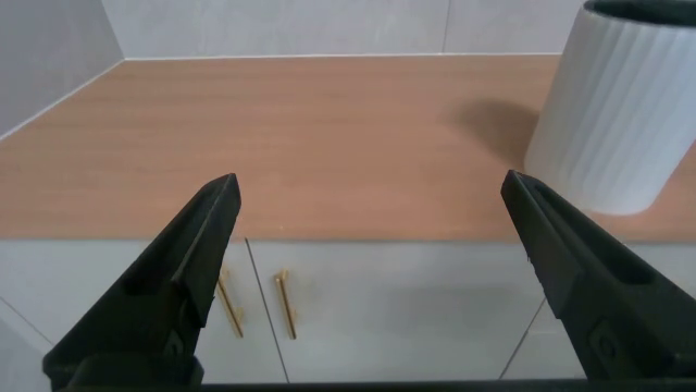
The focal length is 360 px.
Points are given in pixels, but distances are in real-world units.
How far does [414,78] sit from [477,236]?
478mm

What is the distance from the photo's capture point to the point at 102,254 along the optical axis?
1.533 feet

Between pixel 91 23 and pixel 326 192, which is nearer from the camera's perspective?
pixel 326 192

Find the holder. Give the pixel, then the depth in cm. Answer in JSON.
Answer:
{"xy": [620, 109], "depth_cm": 36.1}

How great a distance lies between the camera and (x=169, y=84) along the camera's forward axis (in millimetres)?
775

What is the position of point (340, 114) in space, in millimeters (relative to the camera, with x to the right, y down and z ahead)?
(-8, -151, 642)

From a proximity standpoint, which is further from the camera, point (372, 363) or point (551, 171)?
point (372, 363)

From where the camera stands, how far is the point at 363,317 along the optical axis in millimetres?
562

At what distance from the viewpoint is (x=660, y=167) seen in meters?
0.388

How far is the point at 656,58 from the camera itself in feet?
1.070

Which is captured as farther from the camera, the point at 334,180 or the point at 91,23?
the point at 91,23

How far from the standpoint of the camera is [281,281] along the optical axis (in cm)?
47.4

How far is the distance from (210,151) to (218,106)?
170 mm

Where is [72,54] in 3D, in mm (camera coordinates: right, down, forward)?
(-577, -304, 747)

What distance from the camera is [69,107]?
690 millimetres

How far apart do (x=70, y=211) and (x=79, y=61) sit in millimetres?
503

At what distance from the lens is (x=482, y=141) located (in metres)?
0.565

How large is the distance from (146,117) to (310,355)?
534 mm
